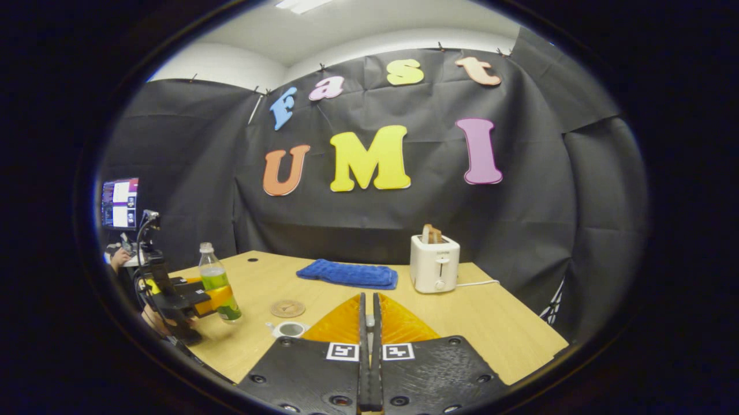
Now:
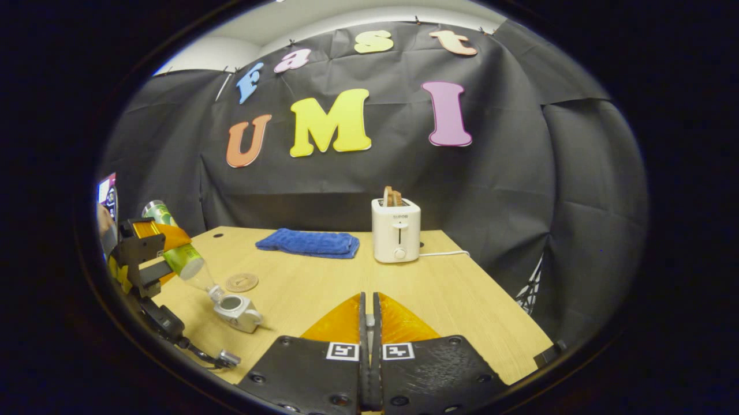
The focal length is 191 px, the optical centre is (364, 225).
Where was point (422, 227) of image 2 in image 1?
[460, 261]
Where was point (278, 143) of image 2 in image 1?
[318, 175]
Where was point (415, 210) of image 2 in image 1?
[455, 246]
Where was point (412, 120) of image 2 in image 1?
[448, 159]
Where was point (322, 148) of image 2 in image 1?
[363, 185]
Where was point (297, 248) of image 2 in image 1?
[339, 279]
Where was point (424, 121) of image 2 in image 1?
[459, 160]
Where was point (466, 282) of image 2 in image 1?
[498, 309]
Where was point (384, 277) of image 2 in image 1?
[424, 305]
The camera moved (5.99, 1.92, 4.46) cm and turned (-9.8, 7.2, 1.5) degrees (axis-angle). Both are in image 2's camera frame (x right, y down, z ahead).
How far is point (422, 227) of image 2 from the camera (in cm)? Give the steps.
Match in image 1: (460, 261)
Lens distortion: too large to triangulate
Estimated depth ≈ 70.8 cm
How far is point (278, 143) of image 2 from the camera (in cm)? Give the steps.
Match in image 1: (318, 175)
Lens distortion: too large to triangulate
Estimated depth ≈ 72.0 cm
